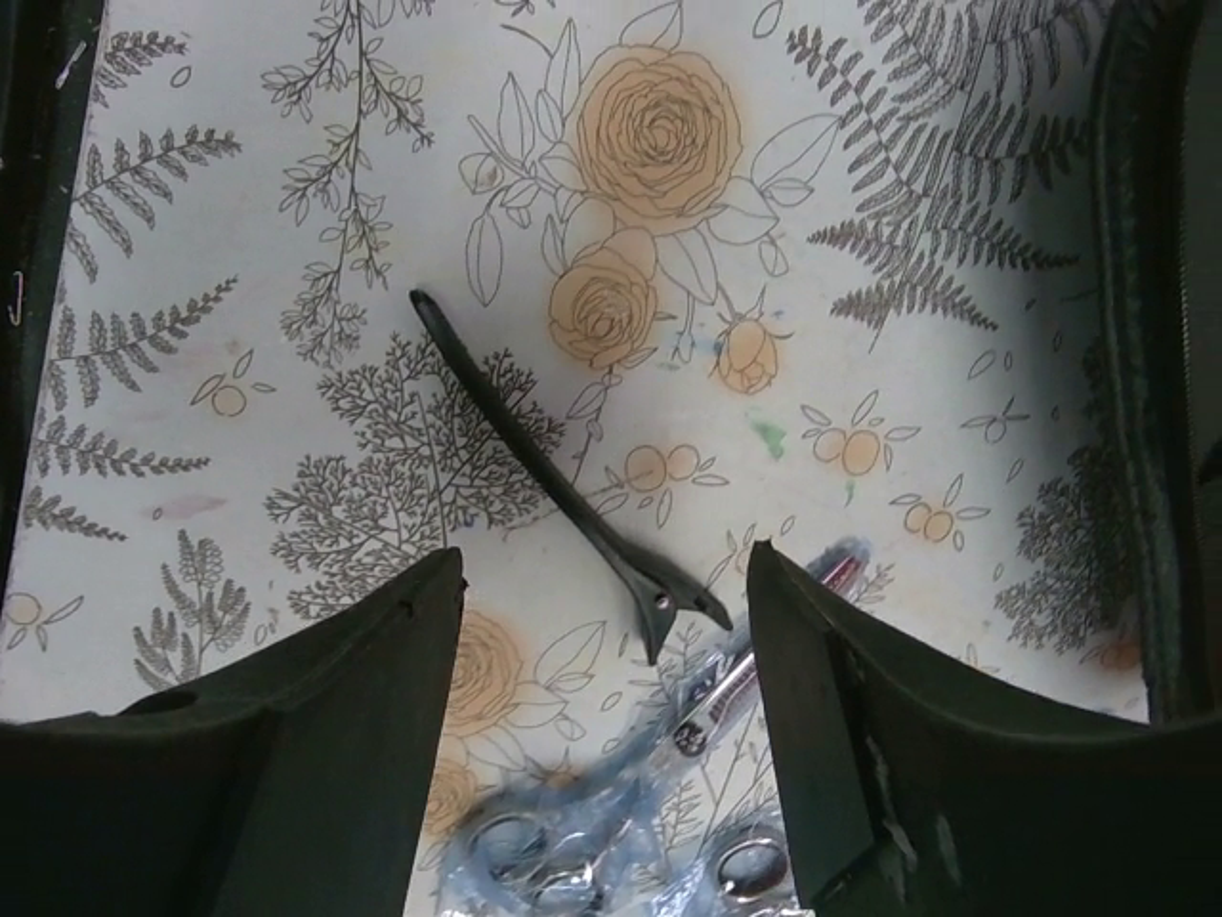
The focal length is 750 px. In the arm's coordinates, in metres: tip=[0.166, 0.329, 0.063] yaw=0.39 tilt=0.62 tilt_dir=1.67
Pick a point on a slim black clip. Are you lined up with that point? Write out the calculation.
Slim black clip: pixel (545, 478)
Spot straight below the gripper: (570, 490)
Offset right in the image ≈ -0.007 m
Offset up in the image ≈ 0.004 m
Image right, in the arm's axes = (cos(yaw), sin(yaw)) = (cos(0.39), sin(0.39)) = (0.925, 0.380)
Image up, in the arm's axes = (-sin(yaw), cos(yaw)) = (-0.380, 0.925)
Move = offset right * image right + offset up * image up = -0.007 * (0.925, 0.380) + 0.004 * (-0.380, 0.925) = (-0.008, 0.001) m
Target = tip + move = (0.166, 0.329) + (-0.008, 0.001) = (0.158, 0.330) m
Length of the move = sqrt((-0.008)^2 + 0.001^2) = 0.008 m
Lined up (within 0.02 m)? 0.008 < 0.02, so yes
